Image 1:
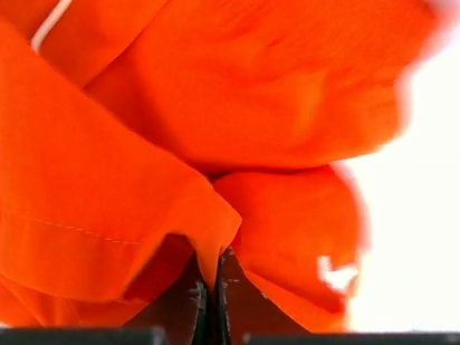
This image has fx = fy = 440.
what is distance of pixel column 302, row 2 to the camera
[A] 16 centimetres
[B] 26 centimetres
[B]
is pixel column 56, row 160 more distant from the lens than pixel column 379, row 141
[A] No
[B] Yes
[A]
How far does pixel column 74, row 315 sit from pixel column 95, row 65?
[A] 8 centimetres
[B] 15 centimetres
[B]
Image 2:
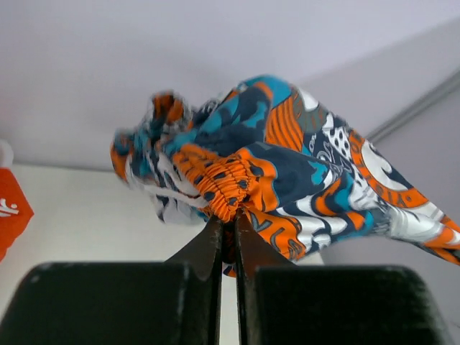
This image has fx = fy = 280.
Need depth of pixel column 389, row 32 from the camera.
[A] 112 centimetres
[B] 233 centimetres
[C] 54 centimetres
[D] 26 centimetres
[C]
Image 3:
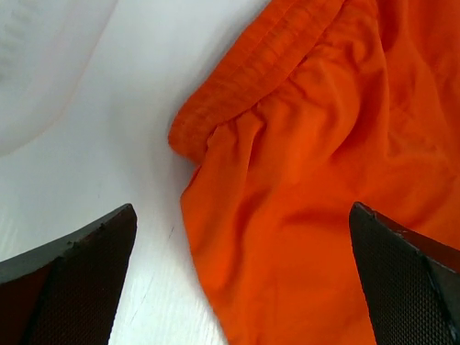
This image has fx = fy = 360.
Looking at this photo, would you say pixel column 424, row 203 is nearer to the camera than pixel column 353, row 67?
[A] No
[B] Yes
[A]
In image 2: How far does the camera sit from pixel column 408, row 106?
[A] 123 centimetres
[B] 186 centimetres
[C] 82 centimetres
[C]
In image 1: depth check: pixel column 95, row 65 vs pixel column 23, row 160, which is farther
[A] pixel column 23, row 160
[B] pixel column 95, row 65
[B]
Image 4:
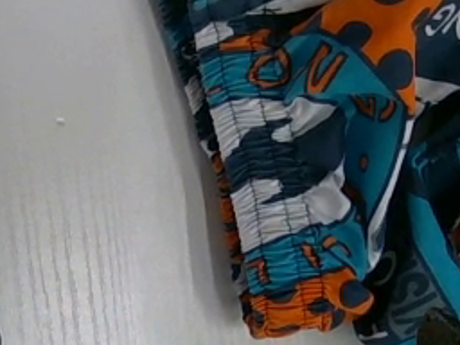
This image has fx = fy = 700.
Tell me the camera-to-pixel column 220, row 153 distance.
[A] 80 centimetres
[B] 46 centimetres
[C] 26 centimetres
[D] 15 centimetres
[C]
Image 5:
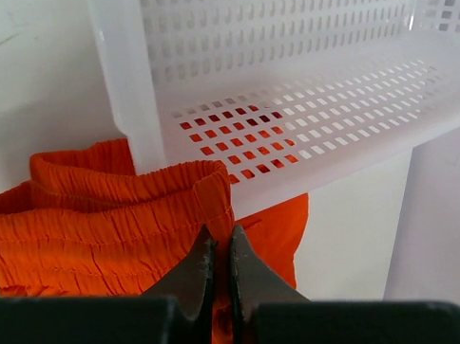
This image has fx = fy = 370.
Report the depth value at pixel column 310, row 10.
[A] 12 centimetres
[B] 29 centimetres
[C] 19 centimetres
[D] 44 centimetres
[B]
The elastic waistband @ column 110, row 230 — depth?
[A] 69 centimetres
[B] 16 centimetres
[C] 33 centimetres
[B]
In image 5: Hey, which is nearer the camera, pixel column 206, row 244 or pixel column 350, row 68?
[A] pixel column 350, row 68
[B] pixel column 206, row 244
[B]
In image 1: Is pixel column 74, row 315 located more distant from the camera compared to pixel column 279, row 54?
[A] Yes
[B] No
[B]
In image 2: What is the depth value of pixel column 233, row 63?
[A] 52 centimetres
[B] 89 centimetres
[A]
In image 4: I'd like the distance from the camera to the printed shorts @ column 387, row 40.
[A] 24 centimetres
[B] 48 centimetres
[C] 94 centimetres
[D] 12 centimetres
[A]
